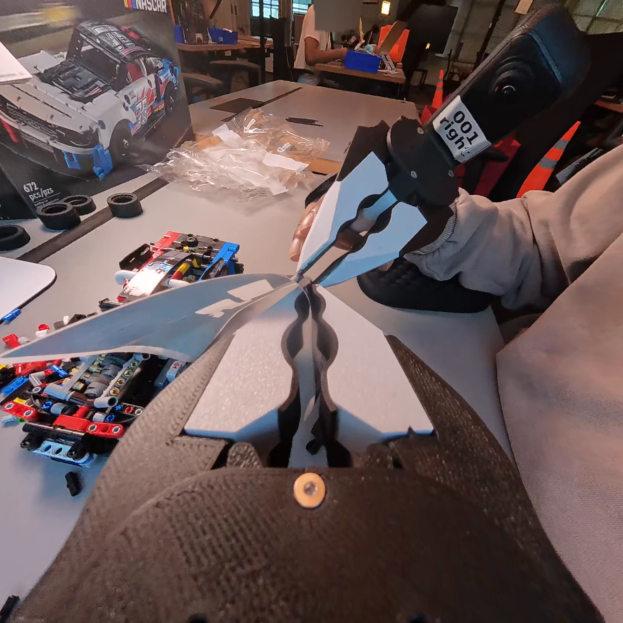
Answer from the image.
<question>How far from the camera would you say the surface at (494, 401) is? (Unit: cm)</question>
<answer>26.1 cm</answer>
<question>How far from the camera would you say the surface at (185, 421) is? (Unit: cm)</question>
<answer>6.6 cm</answer>
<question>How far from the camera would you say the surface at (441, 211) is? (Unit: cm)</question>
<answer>19.8 cm</answer>
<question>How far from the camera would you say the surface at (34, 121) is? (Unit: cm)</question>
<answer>35.1 cm</answer>
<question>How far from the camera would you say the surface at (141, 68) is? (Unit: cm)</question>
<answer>45.8 cm</answer>
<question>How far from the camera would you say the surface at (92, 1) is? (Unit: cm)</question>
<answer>36.9 cm</answer>
